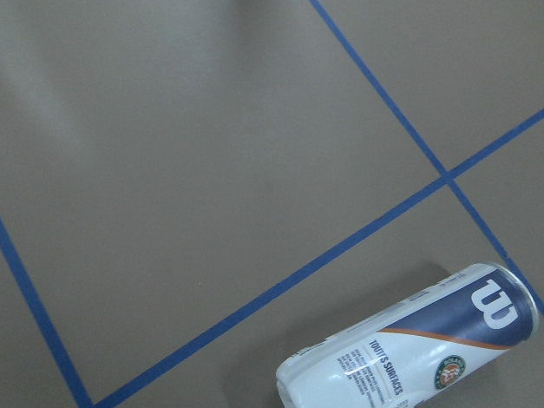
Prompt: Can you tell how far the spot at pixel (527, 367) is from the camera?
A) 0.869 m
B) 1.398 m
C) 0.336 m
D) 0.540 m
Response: C

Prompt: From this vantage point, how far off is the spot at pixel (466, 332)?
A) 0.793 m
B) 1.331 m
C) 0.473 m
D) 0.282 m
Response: D

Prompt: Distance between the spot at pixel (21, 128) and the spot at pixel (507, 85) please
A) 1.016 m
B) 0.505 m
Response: B

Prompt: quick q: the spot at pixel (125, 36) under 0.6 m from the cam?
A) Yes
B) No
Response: A

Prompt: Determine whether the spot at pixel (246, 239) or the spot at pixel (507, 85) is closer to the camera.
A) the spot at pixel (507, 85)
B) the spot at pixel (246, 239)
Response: B

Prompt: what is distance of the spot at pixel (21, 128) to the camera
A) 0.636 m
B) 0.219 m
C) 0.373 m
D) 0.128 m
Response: C

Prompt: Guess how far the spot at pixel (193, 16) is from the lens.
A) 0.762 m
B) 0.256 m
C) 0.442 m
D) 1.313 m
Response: C

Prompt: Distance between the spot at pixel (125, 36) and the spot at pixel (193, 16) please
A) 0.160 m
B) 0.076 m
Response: B

